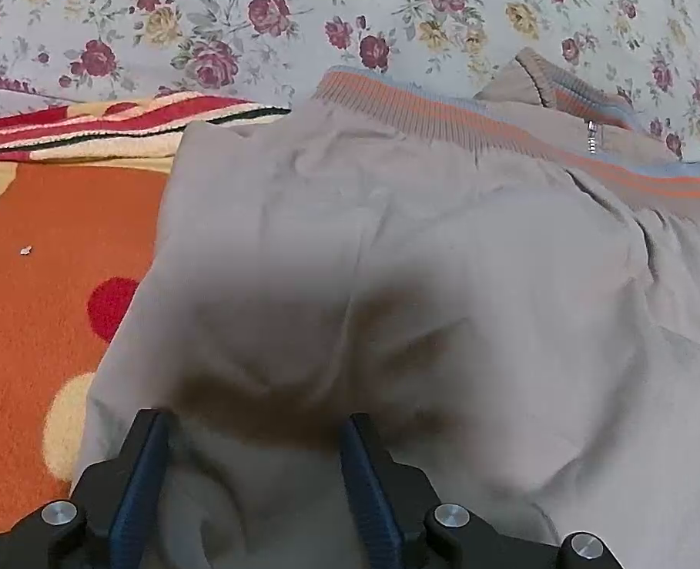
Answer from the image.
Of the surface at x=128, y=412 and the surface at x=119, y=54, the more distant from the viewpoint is the surface at x=119, y=54.
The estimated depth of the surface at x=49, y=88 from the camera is 24.3 cm.
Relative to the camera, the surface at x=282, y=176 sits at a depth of 17.0 cm.
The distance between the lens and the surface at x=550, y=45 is 27.5 cm.
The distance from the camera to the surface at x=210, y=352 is 11.9 cm.
